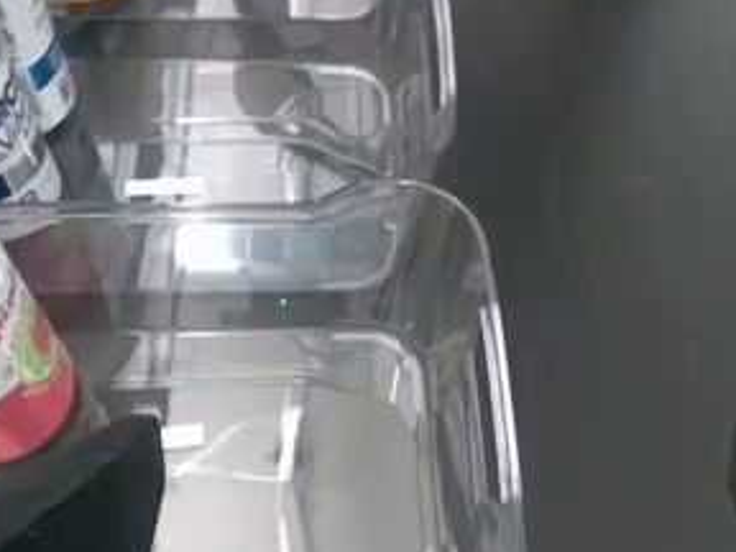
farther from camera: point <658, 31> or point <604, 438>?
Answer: Point <658, 31> sits farther back.
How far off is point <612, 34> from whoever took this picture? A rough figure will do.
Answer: Roughly 50 centimetres from the viewpoint.
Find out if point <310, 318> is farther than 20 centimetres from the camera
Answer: yes
